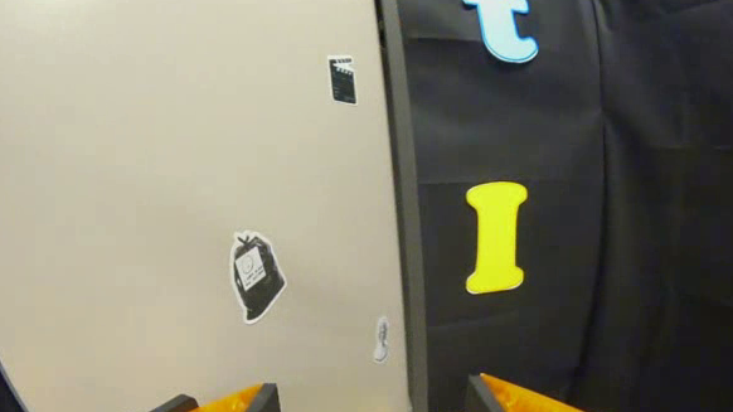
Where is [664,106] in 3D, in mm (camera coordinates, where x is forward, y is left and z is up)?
(788, -725, 282)

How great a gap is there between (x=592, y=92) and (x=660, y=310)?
0.676m

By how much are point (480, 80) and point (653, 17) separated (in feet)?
1.730

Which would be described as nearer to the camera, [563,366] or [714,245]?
[714,245]

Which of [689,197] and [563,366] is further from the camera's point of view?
[563,366]

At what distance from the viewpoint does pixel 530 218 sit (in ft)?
3.220

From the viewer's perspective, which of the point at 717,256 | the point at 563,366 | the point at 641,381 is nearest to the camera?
the point at 717,256

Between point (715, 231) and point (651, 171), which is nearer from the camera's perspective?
point (715, 231)

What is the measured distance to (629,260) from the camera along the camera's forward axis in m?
0.926

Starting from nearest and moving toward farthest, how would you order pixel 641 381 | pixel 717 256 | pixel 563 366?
pixel 717 256
pixel 641 381
pixel 563 366

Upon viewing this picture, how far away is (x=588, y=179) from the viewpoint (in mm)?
970

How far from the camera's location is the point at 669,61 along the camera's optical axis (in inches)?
29.25

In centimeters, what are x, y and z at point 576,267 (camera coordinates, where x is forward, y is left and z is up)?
(99.3, -56.1, -18.7)

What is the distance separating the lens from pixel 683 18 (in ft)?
2.163

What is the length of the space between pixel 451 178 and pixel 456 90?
247 millimetres

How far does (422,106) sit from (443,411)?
94.3 centimetres

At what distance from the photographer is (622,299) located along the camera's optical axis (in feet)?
3.068

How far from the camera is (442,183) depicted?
0.969m

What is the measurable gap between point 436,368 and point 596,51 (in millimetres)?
1085

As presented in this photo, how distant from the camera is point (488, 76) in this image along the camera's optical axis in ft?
3.105

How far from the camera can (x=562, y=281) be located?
997 millimetres

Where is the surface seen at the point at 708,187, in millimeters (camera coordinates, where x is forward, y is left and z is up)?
(690, -766, 52)

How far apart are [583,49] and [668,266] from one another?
2.248ft
